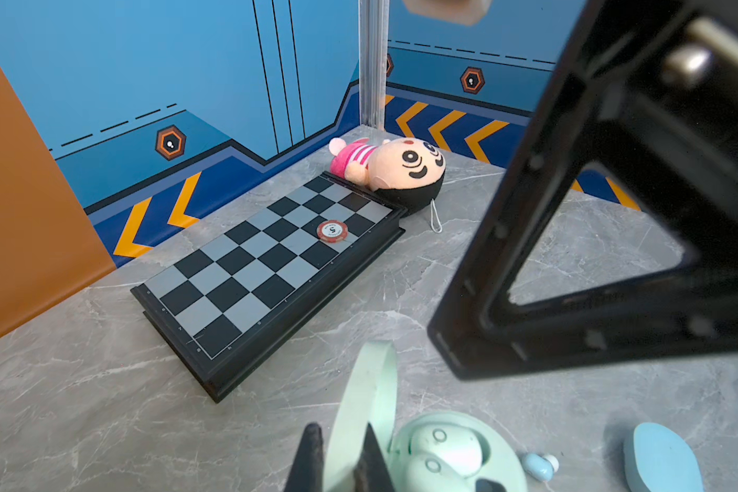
1. Guess the length of the chessboard at column 226, row 305. Report lengths in millimeters.
about 312 millimetres
2. Of the red chip at column 331, row 231 and the chessboard at column 226, row 305, which is a longer way from the camera?
the red chip
3. For the log: distance between the chessboard at column 226, row 305 and the red chip at column 331, row 231? Report lengths in millimeters.
about 155 millimetres
